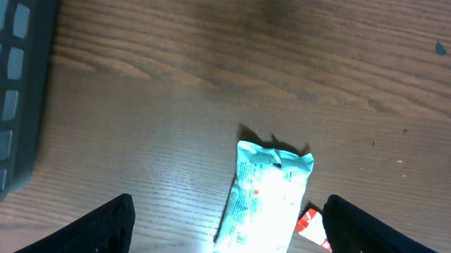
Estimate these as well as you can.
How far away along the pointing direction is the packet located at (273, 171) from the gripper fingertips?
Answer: ~11.7 centimeters.
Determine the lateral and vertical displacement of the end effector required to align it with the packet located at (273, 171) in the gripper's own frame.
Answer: Right 4.7 centimeters, down 7.0 centimeters.
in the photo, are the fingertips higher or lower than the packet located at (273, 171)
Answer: Lower.
